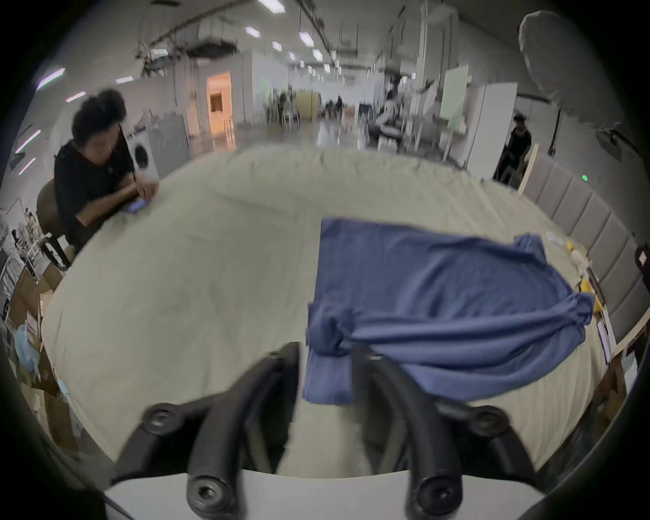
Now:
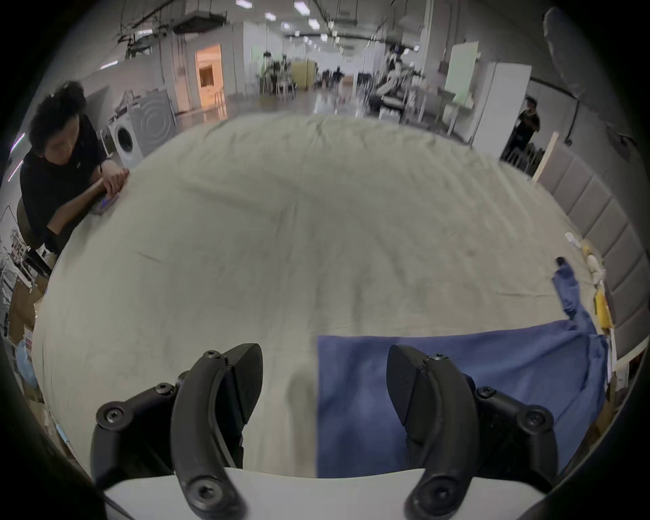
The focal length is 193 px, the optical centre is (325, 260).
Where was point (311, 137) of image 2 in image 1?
[316, 165]
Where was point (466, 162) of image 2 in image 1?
[445, 181]
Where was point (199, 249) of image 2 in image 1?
[238, 233]
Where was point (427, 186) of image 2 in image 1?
[404, 198]
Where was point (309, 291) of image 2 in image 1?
[314, 255]
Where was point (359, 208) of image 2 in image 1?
[349, 212]
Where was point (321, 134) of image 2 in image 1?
[323, 163]
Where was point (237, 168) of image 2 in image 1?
[260, 186]
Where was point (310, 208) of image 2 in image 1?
[315, 212]
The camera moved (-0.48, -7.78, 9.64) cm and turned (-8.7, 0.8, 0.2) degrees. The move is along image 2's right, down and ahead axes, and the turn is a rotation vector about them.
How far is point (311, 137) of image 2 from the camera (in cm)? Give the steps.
In image 1: (316, 165)
Lens distortion: too large to triangulate
Depth ≈ 42.8 cm
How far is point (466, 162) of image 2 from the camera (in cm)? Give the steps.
In image 1: (445, 181)
Lens distortion: too large to triangulate
Depth ≈ 45.5 cm
